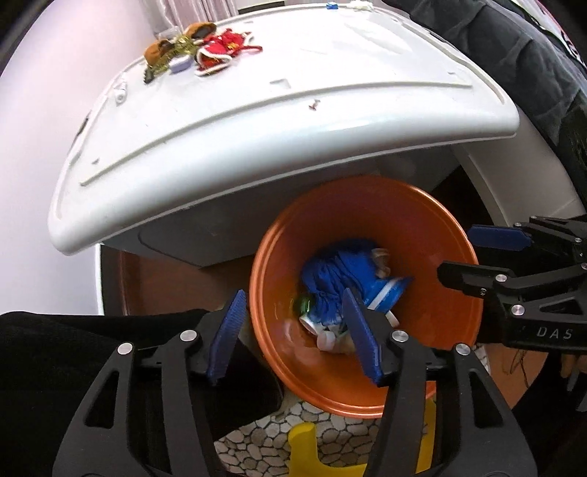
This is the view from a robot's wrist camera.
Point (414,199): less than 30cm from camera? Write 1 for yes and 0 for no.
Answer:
1
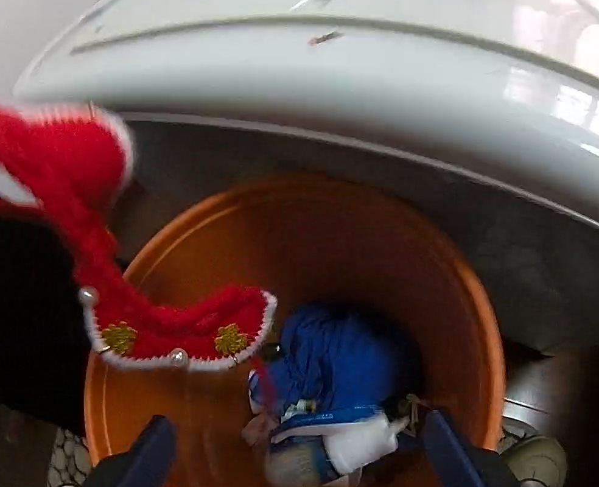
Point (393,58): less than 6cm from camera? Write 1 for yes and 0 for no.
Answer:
0
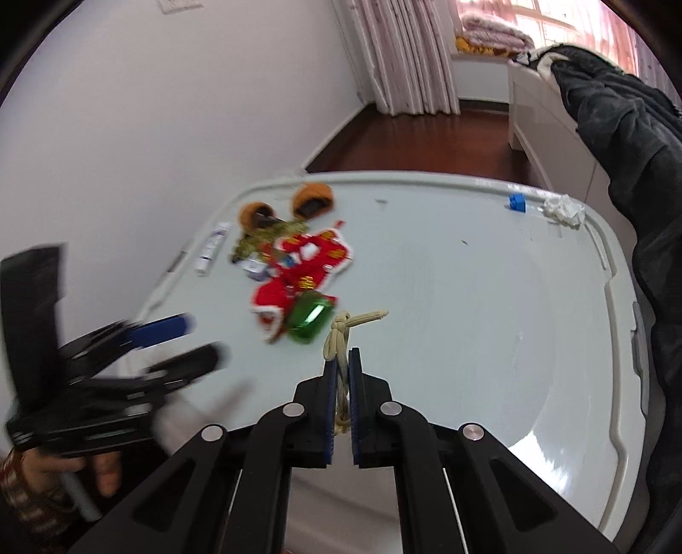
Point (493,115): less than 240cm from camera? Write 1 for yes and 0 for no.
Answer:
1
